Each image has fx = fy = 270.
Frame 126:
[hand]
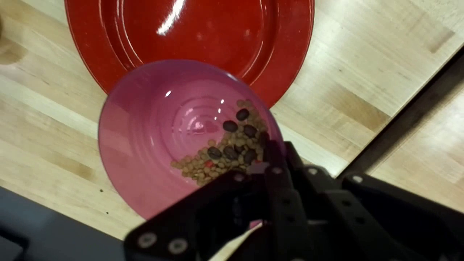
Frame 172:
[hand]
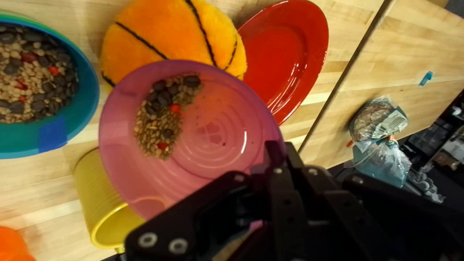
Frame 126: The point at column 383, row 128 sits thirty-six centimetres from the camera.
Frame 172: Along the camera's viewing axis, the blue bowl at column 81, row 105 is twenty-four centimetres out.
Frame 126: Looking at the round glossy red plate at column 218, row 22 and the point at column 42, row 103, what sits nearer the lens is the round glossy red plate at column 218, row 22.
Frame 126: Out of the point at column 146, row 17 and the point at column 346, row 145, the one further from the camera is the point at column 346, row 145.
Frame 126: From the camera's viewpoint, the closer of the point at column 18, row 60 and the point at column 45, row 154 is the point at column 18, row 60.
